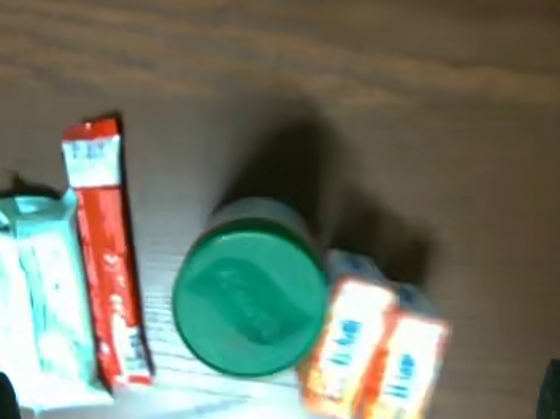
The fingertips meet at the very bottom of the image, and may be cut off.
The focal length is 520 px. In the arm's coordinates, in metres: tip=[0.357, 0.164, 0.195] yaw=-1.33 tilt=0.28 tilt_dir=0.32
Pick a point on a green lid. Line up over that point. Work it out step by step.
Green lid: at (249, 288)
Where the gripper would land: (276, 268)
Offset right in the image ~ -0.011 m
Offset up in the image ~ -0.009 m
Image right, in the arm's axes = (cos(yaw), sin(yaw)) = (cos(-1.33), sin(-1.33)) = (0.238, -0.971)
Image up, in the arm's axes = (-sin(yaw), cos(yaw)) = (0.971, 0.238)
Move = offset right * image right + offset up * image up = -0.011 * (0.238, -0.971) + (-0.009) * (0.971, 0.238) = (-0.011, 0.009) m
Goal = tip + move = (0.357, 0.164) + (-0.011, 0.009) = (0.346, 0.173) m
Distance to move = sqrt((-0.011)**2 + 0.009**2) = 0.014 m
Lined up to begin with (within 0.02 m)? 0.014 < 0.02, so yes
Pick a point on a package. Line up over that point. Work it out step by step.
Package: at (7, 242)
Where the gripper would land: (276, 268)
Offset right in the image ~ -0.145 m
Offset up in the image ~ -0.003 m
Image right, in the arm's axes = (cos(yaw), sin(yaw)) = (cos(-1.33), sin(-1.33)) = (0.238, -0.971)
Image up, in the arm's axes = (-sin(yaw), cos(yaw)) = (0.971, 0.238)
Move = offset right * image right + offset up * image up = -0.145 * (0.238, -0.971) + (-0.003) * (0.971, 0.238) = (-0.037, 0.140) m
Goal = tip + move = (0.357, 0.164) + (-0.037, 0.140) = (0.320, 0.304) m
Distance to move = sqrt((-0.037)**2 + 0.140**2) = 0.145 m
Lined up to begin with (within 0.02 m)? 0.145 >= 0.02, so no
